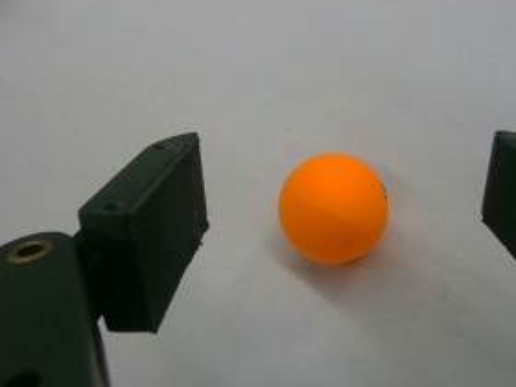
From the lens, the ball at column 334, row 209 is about 0.133 metres away.
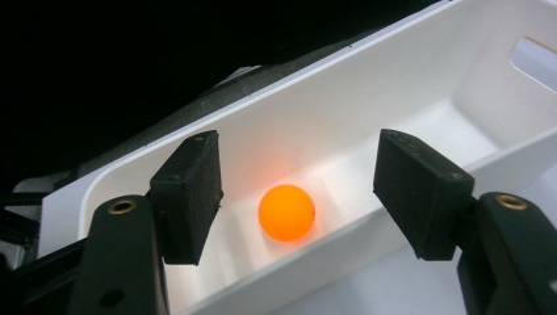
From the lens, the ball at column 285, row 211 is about 0.204 metres away.
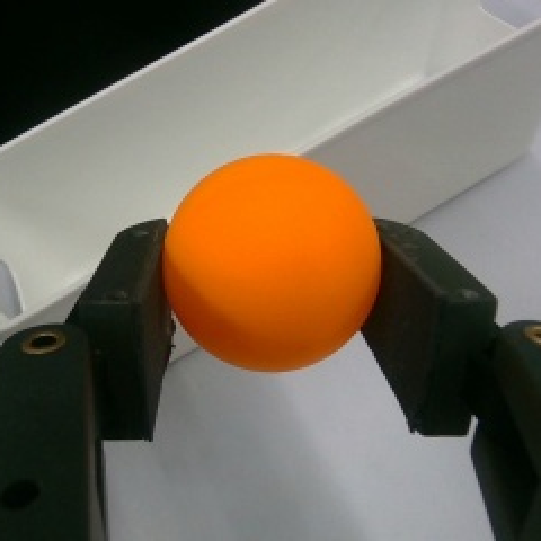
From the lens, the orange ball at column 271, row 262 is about 0.085 metres away.
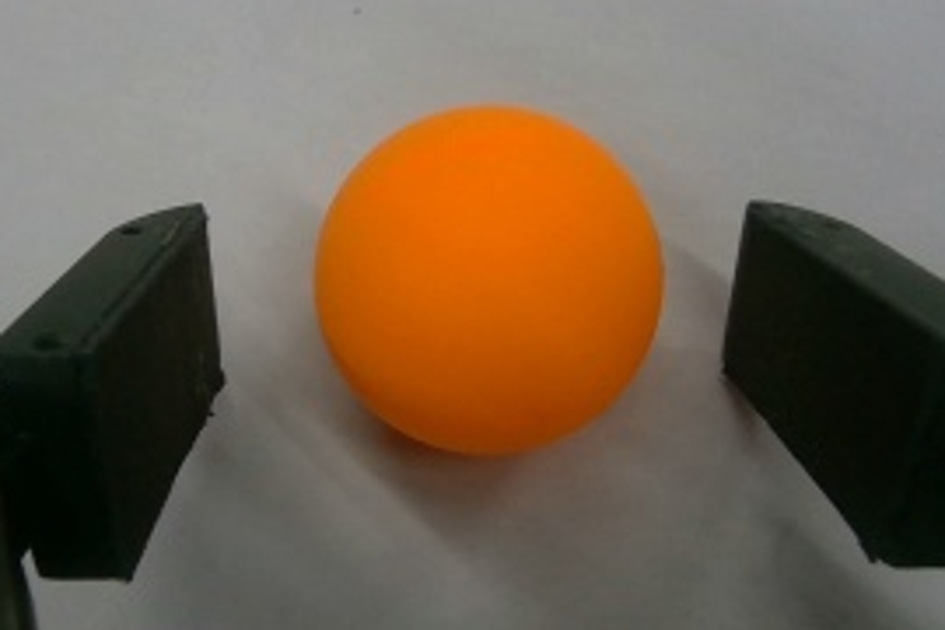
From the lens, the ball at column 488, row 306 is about 0.076 metres away.
